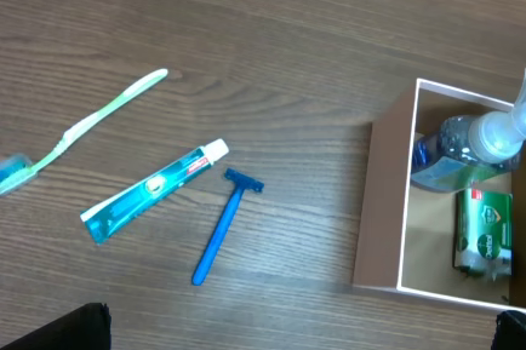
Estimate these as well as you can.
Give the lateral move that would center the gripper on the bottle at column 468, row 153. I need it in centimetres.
right by 14.2
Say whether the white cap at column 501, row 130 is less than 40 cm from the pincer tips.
Yep.
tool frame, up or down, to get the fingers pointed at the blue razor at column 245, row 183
down
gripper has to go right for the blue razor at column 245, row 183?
Nope.
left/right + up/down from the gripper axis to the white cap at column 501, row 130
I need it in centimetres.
right by 15.9, then down by 2.7
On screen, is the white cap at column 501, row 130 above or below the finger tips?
Above.
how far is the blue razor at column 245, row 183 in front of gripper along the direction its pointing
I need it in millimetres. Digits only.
280
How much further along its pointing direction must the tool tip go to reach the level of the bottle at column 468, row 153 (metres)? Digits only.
0.247
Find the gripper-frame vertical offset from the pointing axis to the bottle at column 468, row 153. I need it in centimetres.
down by 5.2
